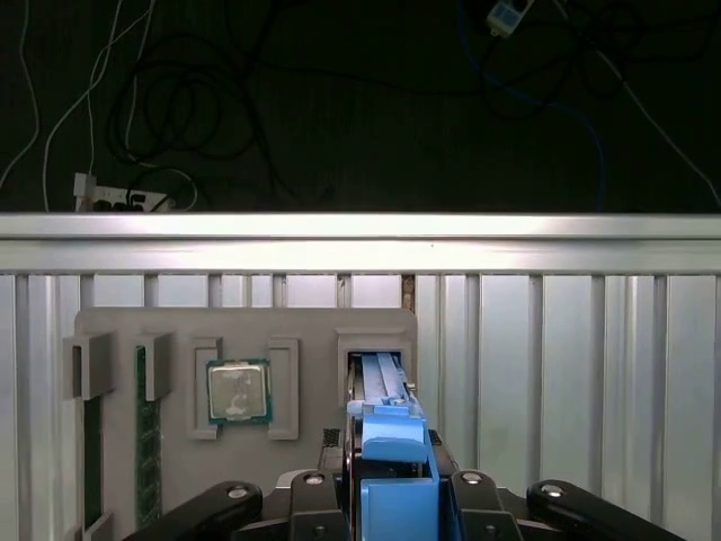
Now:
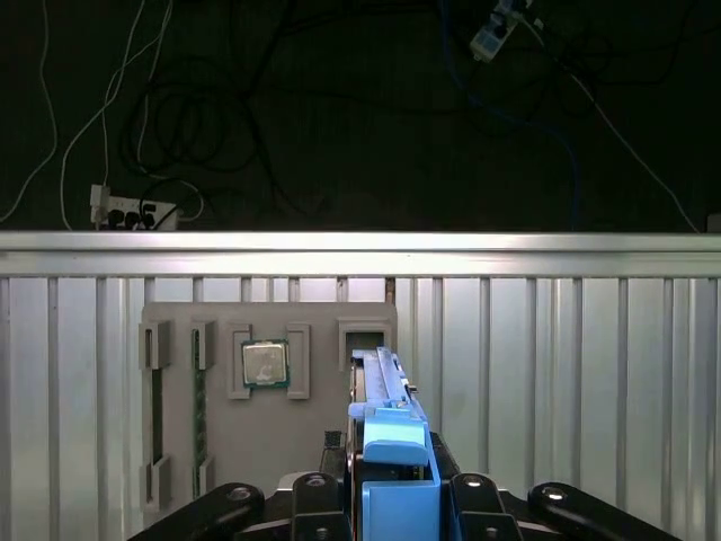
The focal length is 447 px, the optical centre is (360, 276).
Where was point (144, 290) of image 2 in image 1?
[81, 291]
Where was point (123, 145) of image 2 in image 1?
[110, 131]
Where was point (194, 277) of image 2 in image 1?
[146, 274]
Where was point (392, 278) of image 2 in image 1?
[410, 276]
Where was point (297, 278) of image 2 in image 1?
[284, 276]
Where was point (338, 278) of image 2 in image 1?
[339, 276]
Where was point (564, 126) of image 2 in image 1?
[590, 108]
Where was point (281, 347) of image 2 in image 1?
[259, 370]
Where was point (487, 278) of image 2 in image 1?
[537, 276]
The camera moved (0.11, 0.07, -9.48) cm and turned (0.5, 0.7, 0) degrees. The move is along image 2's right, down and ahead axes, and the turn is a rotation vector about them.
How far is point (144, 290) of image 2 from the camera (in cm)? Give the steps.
Match in image 1: (81, 291)
Lens distortion: small
Without the rotation = (81, 291) rotated by (-0.5, -0.7, 0) degrees = (73, 295)
Parallax in x = 73 - 144 = -71 px
Pixels from centre = 73 - 360 = -287 px
Depth = (focal length * move right - pixels from centre * move ahead) / parallax = (447 * 0.11 - (-287) * (-9.48)) / (-71) = (49.17 - 2720.76) / (-71) = -2671.59 / (-71) = 37.6 cm
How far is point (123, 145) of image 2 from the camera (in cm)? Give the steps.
Match in image 1: (110, 131)
Lens distortion: small
Without the rotation = (110, 131) rotated by (-0.5, -0.7, 0) degrees = (103, 134)
Parallax in x = 103 - 123 = -20 px
Pixels from centre = 103 - 360 = -257 px
Depth = (focal length * move right - pixels from centre * move ahead) / parallax = (447 * 0.11 - (-257) * (-9.48)) / (-20) = (49.17 - 2436.36) / (-20) = -2387.19 / (-20) = 119.4 cm
